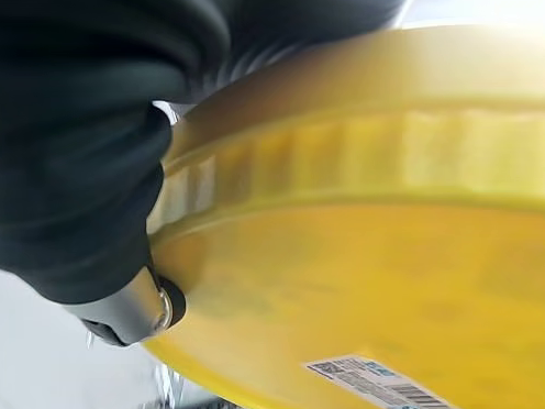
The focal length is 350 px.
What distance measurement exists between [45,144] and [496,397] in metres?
0.167

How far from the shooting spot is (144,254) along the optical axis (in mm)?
78

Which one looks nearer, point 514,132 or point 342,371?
point 514,132

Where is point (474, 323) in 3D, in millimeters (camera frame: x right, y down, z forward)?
(55, 33, 97)

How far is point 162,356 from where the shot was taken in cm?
15.6

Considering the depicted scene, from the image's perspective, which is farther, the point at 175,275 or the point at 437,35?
the point at 175,275

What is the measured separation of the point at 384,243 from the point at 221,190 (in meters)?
0.038

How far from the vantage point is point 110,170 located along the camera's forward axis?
55 millimetres

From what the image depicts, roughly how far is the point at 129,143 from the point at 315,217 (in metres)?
0.039

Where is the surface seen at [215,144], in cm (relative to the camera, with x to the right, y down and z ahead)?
(-1.2, -1.3, 7.7)

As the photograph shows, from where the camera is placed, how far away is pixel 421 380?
0.132 m

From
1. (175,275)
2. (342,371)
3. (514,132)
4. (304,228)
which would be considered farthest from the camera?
(342,371)

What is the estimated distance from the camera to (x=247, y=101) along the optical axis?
78 mm

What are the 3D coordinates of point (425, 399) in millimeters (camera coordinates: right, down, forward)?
(66, 84, 146)

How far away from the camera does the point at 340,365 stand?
0.135 m

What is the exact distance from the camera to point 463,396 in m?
0.137

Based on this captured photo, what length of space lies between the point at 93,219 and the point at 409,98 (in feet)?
0.188

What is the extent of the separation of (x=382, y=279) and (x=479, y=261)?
21mm

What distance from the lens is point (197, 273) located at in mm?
105

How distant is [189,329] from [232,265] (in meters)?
0.059

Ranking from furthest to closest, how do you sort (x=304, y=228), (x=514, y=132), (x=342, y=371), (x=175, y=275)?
(x=342, y=371)
(x=175, y=275)
(x=304, y=228)
(x=514, y=132)

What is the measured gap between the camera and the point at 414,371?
0.127 m

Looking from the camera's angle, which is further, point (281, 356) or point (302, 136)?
point (281, 356)
